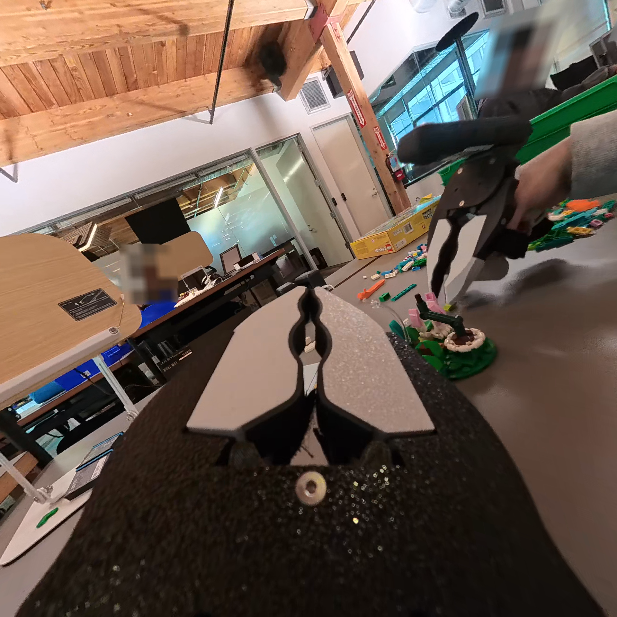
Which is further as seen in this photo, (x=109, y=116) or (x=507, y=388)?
(x=109, y=116)

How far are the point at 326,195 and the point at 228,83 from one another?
7.108ft

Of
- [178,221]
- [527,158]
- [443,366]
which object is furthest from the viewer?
[178,221]

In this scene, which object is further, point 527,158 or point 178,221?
point 178,221

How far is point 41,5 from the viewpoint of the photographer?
199.2 cm

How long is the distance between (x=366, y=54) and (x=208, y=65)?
2.584 meters

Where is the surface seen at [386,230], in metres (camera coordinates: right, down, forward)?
(0.200, -0.200, 0.668)

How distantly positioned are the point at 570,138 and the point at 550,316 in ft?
0.565

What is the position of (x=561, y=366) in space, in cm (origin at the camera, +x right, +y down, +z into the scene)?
(16.3, 3.7, 16.7)

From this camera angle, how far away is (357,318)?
10.2 centimetres

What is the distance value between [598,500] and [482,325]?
0.510 feet

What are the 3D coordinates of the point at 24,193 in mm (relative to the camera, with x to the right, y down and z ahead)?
(-3181, -1284, 2900)

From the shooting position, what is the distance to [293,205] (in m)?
4.842

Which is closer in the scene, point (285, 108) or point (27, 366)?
point (27, 366)

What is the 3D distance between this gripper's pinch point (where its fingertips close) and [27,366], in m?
0.429

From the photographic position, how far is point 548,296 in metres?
0.232

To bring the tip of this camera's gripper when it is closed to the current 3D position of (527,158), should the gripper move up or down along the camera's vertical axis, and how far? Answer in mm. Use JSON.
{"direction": "up", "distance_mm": 250}

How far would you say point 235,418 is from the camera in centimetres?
6.6

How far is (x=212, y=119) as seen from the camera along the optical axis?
12.420ft

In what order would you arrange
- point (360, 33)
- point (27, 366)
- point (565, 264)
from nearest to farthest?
point (565, 264) < point (27, 366) < point (360, 33)

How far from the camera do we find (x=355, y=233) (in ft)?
16.232

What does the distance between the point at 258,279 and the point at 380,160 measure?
2.813 meters

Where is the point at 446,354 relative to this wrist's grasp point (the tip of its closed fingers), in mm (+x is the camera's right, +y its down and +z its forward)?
(117, 48, 75)

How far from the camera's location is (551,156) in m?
0.247

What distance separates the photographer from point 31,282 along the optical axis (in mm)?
398

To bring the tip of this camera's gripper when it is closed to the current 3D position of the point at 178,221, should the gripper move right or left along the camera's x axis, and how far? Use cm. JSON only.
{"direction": "left", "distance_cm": 79.0}

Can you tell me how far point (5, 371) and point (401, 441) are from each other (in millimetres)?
483
